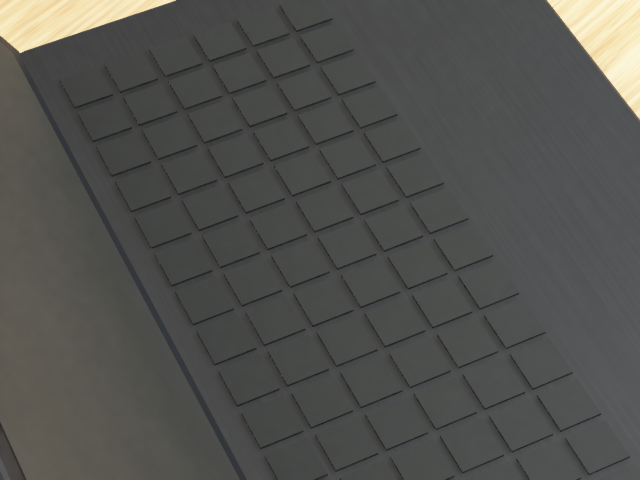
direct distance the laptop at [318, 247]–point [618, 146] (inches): 4.9
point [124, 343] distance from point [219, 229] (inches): 4.0
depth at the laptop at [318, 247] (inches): 28.1
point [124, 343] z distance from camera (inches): 24.7
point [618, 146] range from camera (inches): 29.3
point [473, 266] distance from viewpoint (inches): 27.9
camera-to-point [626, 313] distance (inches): 27.4
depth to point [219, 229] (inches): 28.2
